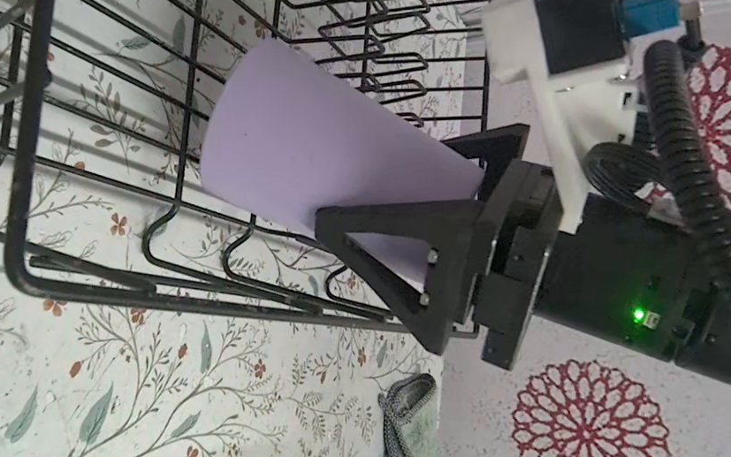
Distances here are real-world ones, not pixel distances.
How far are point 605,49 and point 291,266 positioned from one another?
0.288 m

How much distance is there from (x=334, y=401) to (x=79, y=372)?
0.976 feet

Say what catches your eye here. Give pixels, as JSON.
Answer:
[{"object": "dish rack", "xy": [27, 276]}]

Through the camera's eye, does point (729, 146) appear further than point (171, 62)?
Yes

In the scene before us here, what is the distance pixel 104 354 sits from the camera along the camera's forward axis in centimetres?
29.8

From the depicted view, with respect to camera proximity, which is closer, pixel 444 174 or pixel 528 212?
pixel 528 212

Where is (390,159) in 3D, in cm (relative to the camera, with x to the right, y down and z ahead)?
(0.8, -3.0, 28.3)

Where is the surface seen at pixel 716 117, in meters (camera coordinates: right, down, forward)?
(0.411, -0.126, 0.834)

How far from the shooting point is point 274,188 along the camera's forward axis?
0.283 metres

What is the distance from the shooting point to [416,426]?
678 mm

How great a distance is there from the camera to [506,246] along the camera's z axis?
10.05 inches

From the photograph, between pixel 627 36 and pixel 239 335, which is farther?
pixel 239 335

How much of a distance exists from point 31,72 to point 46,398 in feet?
0.625

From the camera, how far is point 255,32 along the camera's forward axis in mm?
427

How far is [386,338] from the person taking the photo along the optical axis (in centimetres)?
65.8

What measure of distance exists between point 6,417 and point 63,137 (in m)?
0.129

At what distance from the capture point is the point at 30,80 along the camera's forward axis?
0.436 feet

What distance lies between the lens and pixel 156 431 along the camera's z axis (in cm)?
33.6
